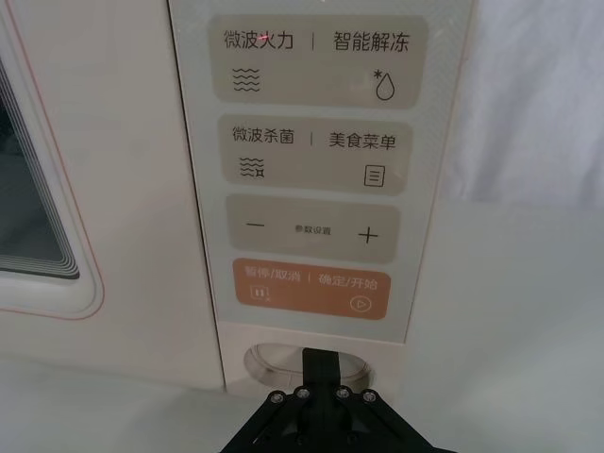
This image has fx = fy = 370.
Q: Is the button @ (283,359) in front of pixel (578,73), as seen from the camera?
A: yep
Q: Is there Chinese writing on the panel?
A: Yes, the panel has Chinese writing on it.
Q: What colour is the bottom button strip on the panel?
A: The bottom button strip is orange.
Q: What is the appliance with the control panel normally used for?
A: Heating food
